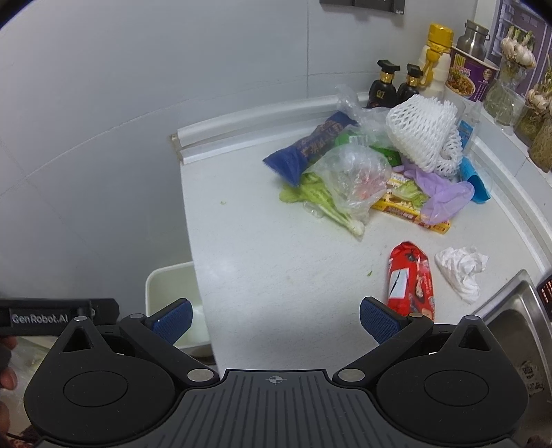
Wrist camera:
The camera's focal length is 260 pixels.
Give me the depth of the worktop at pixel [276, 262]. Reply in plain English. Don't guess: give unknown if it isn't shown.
That's 26.9 cm.

